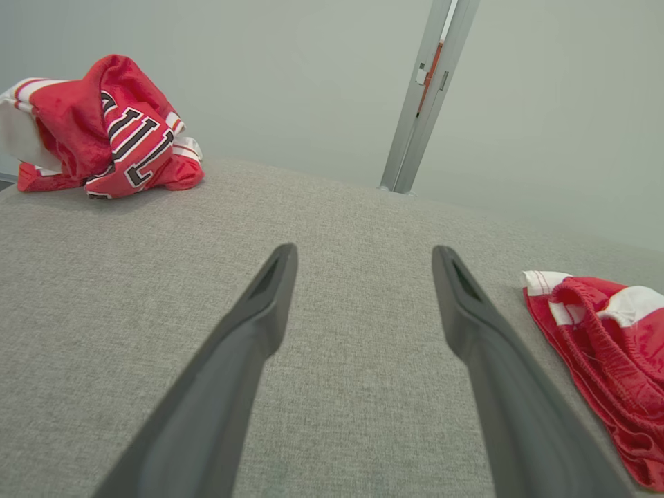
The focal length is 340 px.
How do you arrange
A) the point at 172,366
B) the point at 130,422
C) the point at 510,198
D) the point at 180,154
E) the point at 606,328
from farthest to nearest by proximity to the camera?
the point at 510,198, the point at 180,154, the point at 606,328, the point at 172,366, the point at 130,422

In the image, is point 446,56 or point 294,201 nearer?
point 294,201

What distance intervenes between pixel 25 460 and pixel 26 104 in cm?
23.2

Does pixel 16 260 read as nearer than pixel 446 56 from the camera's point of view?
Yes

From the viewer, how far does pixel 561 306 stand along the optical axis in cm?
25.3

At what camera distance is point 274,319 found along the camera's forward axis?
0.276ft

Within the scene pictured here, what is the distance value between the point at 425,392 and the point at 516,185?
2.255 ft

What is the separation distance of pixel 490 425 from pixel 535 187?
82.2 centimetres

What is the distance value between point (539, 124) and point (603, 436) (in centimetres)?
65.1

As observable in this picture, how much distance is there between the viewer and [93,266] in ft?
0.785

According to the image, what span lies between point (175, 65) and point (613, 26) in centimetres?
81.9

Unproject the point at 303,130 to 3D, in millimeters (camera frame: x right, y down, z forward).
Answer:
(-57, -247, 697)

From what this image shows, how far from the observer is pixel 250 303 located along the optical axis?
0.273 ft

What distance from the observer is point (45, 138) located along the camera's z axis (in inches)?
10.89

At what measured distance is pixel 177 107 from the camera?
0.685m

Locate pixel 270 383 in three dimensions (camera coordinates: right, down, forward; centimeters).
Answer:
(-3.4, 7.5, 19.3)

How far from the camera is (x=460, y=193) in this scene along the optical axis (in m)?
0.758

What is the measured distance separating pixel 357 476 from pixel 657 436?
17.4 centimetres

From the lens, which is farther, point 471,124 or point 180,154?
point 471,124

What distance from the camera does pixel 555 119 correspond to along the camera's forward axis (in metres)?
0.652

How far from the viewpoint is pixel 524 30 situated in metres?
0.569

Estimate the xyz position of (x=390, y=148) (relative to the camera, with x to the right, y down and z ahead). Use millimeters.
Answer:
(125, -216, 709)

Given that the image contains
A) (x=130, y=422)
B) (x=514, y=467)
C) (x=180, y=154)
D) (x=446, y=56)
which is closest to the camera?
(x=514, y=467)
